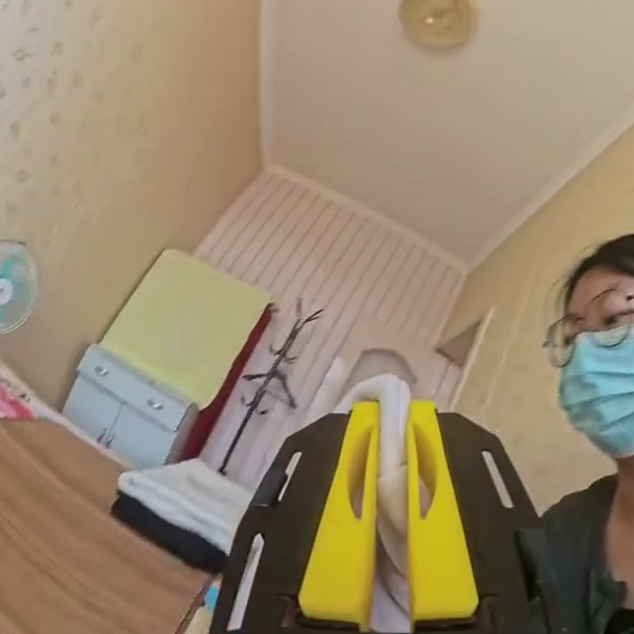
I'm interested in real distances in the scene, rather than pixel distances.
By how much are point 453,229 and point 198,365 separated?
117.52 inches

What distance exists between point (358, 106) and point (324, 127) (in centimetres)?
49.2

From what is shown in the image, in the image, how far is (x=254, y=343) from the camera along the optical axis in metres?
3.248

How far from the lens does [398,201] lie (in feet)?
12.264

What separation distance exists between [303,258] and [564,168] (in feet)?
8.935

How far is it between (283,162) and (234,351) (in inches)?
96.96

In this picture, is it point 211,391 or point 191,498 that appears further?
point 211,391

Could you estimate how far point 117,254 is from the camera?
263.3cm

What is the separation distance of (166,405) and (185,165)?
2.046 metres

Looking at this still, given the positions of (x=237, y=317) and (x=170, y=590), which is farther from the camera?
(x=237, y=317)

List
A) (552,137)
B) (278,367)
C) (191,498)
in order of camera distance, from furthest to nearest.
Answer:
(278,367)
(552,137)
(191,498)

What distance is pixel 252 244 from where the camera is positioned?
3.794 meters

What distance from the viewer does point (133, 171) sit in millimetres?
2372

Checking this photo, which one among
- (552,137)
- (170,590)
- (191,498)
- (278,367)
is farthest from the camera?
(278,367)

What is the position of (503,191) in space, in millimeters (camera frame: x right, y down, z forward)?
(1693, -1310, 2877)

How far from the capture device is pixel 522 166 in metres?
2.545

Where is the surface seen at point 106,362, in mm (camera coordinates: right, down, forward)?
(-1799, 274, 2628)

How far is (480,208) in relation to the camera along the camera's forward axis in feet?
10.456

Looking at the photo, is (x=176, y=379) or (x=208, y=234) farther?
(x=208, y=234)

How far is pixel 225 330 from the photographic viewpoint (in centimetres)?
298.6

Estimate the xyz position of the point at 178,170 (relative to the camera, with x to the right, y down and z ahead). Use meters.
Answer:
(-1.250, -1.328, 2.844)

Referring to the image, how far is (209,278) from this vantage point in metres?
3.166

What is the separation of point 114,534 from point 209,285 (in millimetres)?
2535
